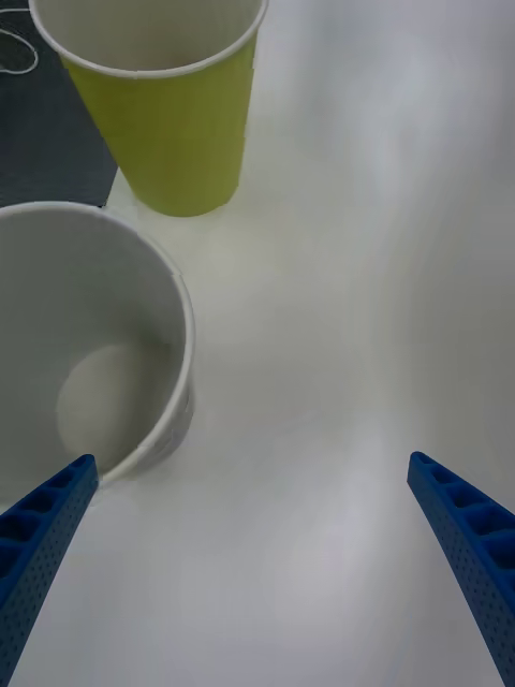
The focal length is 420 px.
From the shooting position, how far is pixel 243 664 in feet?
1.332

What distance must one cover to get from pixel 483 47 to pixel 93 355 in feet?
2.513

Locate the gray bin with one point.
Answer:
[181, 323]

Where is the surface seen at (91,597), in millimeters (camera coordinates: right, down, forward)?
(-167, 256, 425)

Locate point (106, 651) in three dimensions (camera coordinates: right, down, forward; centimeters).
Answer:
(-14.7, 30.0, 41.1)

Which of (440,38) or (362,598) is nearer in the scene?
(362,598)

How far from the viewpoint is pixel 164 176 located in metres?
0.477

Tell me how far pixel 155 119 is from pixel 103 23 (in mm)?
179

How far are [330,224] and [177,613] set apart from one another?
490mm

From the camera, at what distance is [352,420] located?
0.483m

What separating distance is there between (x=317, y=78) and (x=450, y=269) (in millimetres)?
368

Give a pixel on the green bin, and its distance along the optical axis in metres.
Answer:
(171,140), 0.413 metres

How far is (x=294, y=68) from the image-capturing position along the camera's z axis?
2.155ft

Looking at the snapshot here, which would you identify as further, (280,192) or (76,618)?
(280,192)

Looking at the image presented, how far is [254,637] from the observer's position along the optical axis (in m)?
0.413

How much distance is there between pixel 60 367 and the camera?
1.562 ft

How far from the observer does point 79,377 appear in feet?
1.615

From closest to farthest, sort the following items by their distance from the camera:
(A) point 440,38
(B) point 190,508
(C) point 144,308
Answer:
(C) point 144,308, (B) point 190,508, (A) point 440,38

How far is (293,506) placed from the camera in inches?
17.80
